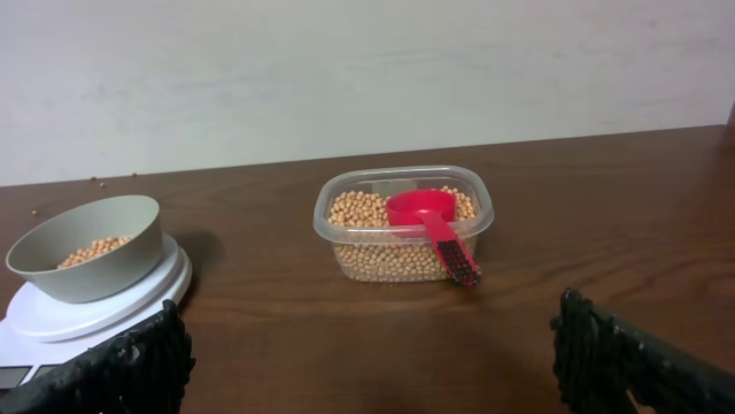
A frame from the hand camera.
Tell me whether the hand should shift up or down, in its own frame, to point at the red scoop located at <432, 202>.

down

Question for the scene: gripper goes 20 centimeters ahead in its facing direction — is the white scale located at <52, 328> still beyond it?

Nope

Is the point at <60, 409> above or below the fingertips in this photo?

Below

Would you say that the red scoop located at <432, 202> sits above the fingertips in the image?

Yep

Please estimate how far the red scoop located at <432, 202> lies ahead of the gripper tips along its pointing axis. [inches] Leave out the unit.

9.9

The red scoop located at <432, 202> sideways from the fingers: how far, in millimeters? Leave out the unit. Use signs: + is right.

63

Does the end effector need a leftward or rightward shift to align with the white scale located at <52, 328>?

left

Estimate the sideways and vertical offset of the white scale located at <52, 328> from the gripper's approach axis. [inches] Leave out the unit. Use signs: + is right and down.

-10.0, 5.7

